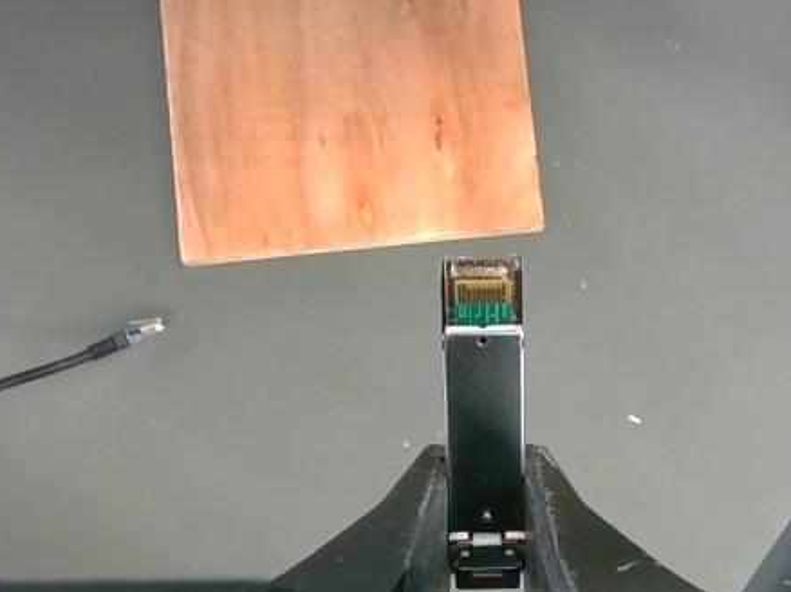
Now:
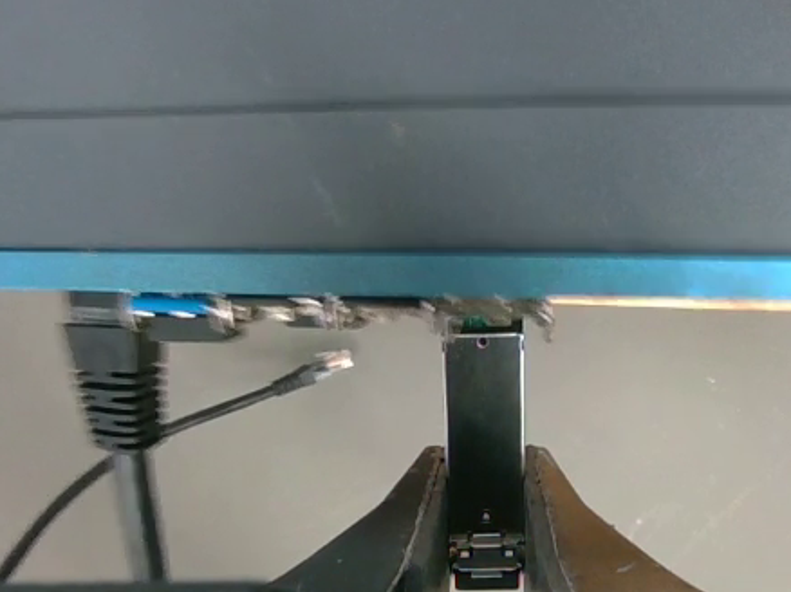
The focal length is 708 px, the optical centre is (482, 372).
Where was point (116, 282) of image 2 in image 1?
out of view
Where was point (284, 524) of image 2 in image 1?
[111, 497]
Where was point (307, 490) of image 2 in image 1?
[132, 458]
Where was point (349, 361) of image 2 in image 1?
[160, 326]
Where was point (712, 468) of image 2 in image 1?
hidden
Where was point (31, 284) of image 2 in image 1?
out of view
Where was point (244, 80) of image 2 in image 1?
out of view
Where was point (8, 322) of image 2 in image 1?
out of view
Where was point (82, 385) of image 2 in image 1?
out of view
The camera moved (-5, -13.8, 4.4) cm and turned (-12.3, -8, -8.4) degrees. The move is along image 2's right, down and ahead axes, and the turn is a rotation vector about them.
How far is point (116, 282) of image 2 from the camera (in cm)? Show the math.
In image 1: out of view, so can't triangulate
Depth by eye ≈ 8.6 cm
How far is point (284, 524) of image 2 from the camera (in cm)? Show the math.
In image 1: (111, 497)
Lens distortion: small
Corrected for the turn = (111, 497) rotated by (12.3, 8, 8.4) degrees = (229, 296)
Disparity in y = 296 - 524 = -228 px
Pixels from centre = 296 - 372 = -76 px
Depth = (focal length × move down - pixels from centre × move ahead) / disparity = (708 × (-13.8) - (-76) × 4.4) / (-228) = (-9770.4 - (-334.4)) / (-228) = -9436 / (-228) = 41.4 cm
